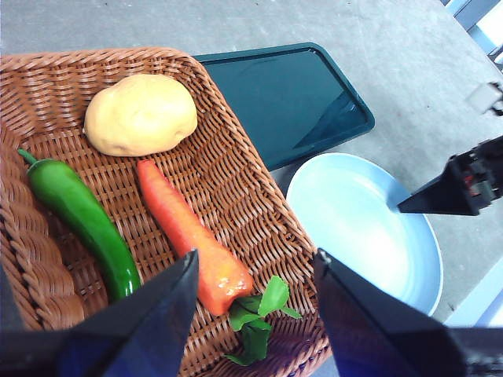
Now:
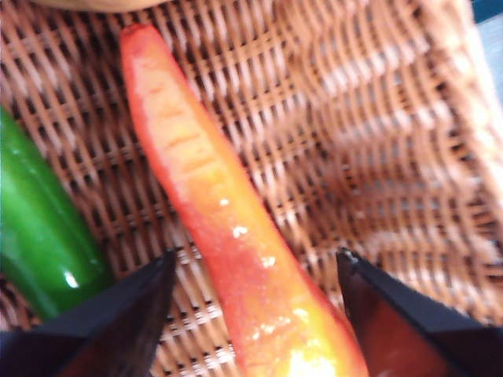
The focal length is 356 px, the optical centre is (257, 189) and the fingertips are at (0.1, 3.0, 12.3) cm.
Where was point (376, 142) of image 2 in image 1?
[238, 200]
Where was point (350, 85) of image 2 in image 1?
[225, 181]
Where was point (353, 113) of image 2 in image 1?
[228, 192]
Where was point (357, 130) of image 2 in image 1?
[231, 198]
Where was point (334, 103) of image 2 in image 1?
[220, 190]
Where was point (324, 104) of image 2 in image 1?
[216, 191]
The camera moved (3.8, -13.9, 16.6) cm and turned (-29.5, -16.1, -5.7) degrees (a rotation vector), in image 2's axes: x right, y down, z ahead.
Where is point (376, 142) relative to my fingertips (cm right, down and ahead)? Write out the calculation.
Same point in image 1: (238, 200)
Lens distortion: small
Corrected for the turn = (238, 200) rotated by (29.5, 16.1, 5.7) degrees = (355, 2)
Disparity in y = 2 − 142 = -140 px
Pixels from centre = 2 − 189 = -187 px
Depth = (focal length × move down − pixels from centre × move ahead) / disparity = (356 × (-13.9) − (-187) × 16.6) / (-140) = (-4948.4 − (-3104.2)) / (-140) = -1844.2 / (-140) = 13.2 cm
Right of the camera = (x − centre x) × depth / focal length = (376 − 257) × 13.2 / 356 = 4.4 cm
Down from the camera = (y − centre y) × depth / focal length = (142 − 189) × 13.2 / 356 = -1.7 cm
From the fingertips = (right, down, depth) − fingertips = (4.4, -1.7, 13.2) − (0.1, 3.0, 12.3) = (4.3, -4.7, 0.9) cm
If I closed now, would that point be between the fingertips? no
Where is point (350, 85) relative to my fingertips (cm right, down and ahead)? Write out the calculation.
Same point in image 1: (225, 181)
Lens distortion: small
Corrected for the turn = (225, 181) rotated by (29.5, 16.1, 5.7) degrees = (343, -24)
Disparity in y = -24 − 85 = -109 px
Pixels from centre = -24 − 189 = -213 px
Depth = (focal length × move down − pixels from centre × move ahead) / disparity = (356 × (-13.9) − (-213) × 16.6) / (-109) = (-4948.4 − (-3535.8)) / (-109) = -1412.6 / (-109) = 13.0 cm
Right of the camera = (x − centre x) × depth / focal length = (350 − 257) × 13.0 / 356 = 3.4 cm
Down from the camera = (y − centre y) × depth / focal length = (85 − 189) × 13.0 / 356 = -3.8 cm
From the fingertips = (right, down, depth) − fingertips = (3.4, -3.8, 13.0) − (0.1, 3.0, 12.3) = (3.3, -6.8, 0.7) cm
If I closed now, would that point be between the fingertips? no
